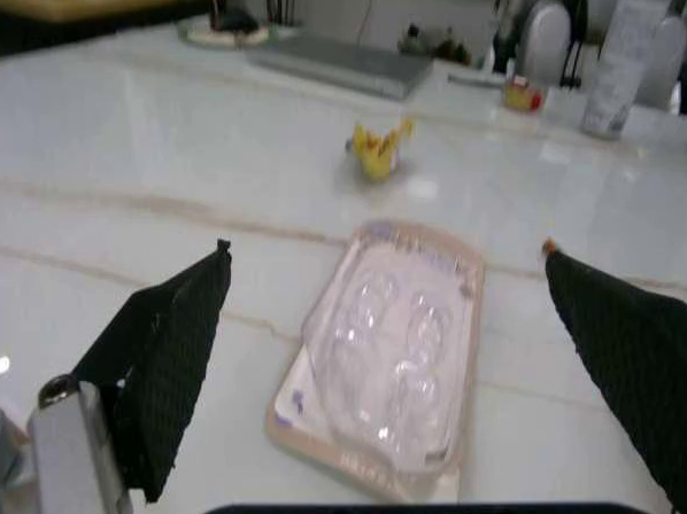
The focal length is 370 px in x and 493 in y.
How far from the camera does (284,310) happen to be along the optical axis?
0.900ft

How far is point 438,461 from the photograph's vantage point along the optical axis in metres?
0.20

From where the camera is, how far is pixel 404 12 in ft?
7.33

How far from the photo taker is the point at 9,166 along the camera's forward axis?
40.5cm

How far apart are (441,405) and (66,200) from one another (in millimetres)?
376

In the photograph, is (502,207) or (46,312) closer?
(46,312)

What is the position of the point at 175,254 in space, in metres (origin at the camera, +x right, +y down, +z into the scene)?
(-0.141, -0.002, 0.315)

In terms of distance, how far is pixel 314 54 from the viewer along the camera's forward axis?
0.70 metres

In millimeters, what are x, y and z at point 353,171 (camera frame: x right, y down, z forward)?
(12, -75, 434)

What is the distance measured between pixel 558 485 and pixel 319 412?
0.13 meters

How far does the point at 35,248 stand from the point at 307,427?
270mm

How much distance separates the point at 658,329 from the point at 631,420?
0.062 ft

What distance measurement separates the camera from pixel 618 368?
0.09 meters

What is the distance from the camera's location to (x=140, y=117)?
1.711 feet

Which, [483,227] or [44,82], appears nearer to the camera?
[483,227]

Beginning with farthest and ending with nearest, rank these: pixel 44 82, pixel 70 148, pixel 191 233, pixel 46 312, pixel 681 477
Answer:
1. pixel 44 82
2. pixel 70 148
3. pixel 191 233
4. pixel 46 312
5. pixel 681 477

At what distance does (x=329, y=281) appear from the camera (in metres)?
0.29
